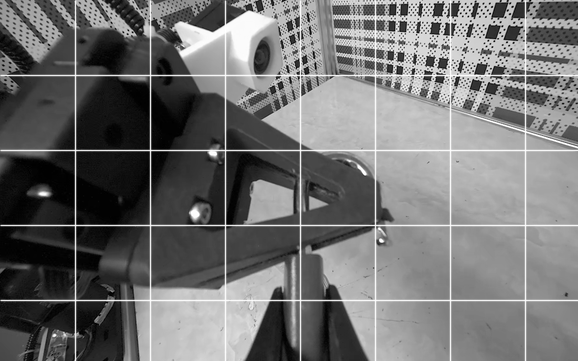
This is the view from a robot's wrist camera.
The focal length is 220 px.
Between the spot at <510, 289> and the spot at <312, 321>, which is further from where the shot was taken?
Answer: The spot at <510, 289>.
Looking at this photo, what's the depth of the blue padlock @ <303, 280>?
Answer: Approximately 75 millimeters.
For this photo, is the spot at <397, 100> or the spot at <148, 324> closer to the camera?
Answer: The spot at <148, 324>.
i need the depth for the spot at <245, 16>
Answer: Approximately 123 millimeters.
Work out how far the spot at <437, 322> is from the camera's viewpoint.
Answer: Approximately 245 millimeters.
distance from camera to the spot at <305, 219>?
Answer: Approximately 76 millimeters.
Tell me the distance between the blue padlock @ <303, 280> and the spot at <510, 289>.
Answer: Approximately 323 millimeters.
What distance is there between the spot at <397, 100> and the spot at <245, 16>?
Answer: Approximately 538 millimeters.
